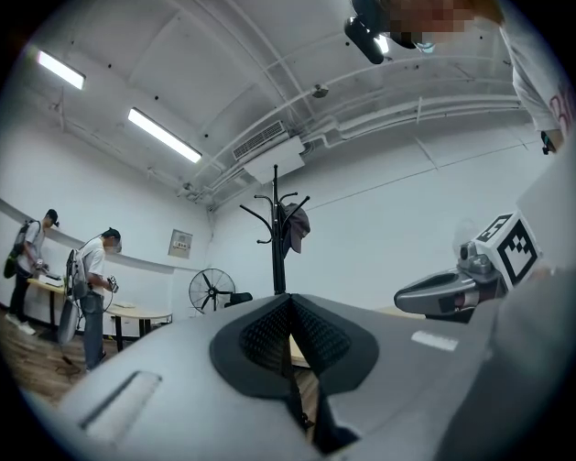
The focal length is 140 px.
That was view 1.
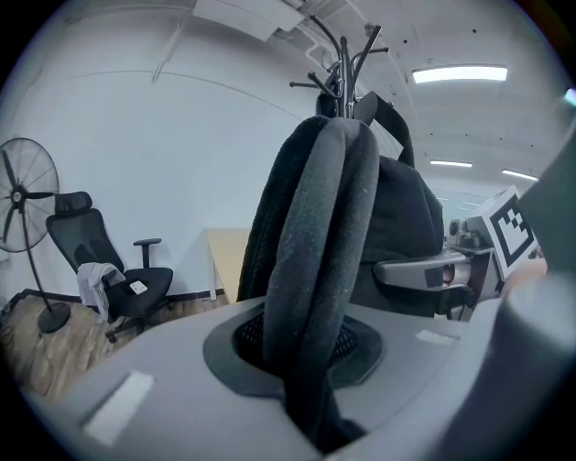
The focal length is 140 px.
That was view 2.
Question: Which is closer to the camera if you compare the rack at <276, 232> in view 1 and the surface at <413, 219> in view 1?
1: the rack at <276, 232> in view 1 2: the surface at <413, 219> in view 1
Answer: 1

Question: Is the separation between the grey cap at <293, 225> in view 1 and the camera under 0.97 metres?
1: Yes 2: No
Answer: 1

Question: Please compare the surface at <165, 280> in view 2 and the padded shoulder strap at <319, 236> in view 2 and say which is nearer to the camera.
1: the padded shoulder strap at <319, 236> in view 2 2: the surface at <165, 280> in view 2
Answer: 1

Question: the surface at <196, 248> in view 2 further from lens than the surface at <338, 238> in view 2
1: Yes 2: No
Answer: 1

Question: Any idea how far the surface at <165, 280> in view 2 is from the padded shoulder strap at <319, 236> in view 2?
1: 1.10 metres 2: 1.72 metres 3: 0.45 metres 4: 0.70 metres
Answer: 1

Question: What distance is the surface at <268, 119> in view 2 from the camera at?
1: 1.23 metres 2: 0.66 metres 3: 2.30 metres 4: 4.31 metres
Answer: 1

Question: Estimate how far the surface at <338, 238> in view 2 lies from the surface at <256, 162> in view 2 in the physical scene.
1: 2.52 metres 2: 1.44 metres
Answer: 2

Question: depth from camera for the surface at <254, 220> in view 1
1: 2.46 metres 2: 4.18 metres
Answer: 1

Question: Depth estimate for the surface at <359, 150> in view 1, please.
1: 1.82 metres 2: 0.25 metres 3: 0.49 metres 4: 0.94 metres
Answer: 1

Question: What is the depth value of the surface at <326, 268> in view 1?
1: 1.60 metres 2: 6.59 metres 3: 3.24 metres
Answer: 1

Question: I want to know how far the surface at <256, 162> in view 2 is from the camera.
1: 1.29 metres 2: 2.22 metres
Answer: 1

